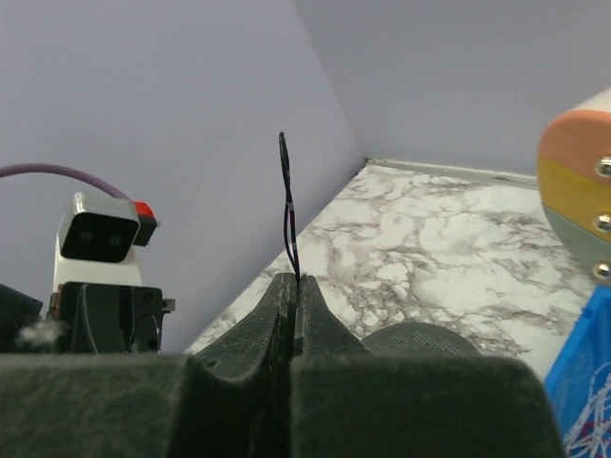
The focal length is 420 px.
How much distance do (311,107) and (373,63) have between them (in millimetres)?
172

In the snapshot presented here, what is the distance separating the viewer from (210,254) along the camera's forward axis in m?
0.84

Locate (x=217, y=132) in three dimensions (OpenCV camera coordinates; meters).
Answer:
(-0.167, -0.183, 0.789)

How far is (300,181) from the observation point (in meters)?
0.94

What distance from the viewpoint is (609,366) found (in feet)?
1.43

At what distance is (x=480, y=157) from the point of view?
77.6 cm

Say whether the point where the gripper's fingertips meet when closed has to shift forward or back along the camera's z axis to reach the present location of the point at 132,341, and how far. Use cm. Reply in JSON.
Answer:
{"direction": "forward", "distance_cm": 11.4}

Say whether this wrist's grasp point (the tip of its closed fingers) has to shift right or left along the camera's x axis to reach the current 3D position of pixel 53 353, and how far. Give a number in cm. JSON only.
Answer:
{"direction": "left", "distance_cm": 15.1}

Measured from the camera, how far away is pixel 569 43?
536mm

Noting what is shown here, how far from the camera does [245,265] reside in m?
0.89

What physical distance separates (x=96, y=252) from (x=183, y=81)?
0.53 meters

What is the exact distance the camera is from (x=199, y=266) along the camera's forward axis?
0.82 m

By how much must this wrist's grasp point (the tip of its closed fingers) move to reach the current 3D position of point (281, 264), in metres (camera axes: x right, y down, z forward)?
(-0.048, 0.054, 0.710)

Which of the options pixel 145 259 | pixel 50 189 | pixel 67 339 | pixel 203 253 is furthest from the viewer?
pixel 203 253

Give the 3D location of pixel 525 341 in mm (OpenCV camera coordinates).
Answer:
(280, 143, 516)

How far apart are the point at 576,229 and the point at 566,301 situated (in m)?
0.10

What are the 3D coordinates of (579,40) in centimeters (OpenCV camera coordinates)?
(35.6, -24.4, 52.5)

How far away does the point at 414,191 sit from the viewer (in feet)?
2.75

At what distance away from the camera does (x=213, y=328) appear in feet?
2.64

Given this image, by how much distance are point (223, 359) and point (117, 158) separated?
2.286ft

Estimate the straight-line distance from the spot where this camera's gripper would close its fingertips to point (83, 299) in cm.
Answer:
17.5

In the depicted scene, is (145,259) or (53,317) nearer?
(53,317)

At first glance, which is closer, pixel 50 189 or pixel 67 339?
pixel 67 339

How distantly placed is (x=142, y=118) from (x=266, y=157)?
0.26m

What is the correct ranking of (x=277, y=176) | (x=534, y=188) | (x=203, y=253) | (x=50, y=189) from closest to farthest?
(x=50, y=189) → (x=534, y=188) → (x=203, y=253) → (x=277, y=176)

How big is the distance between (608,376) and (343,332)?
47.2 cm

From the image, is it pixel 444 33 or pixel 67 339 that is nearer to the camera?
pixel 67 339
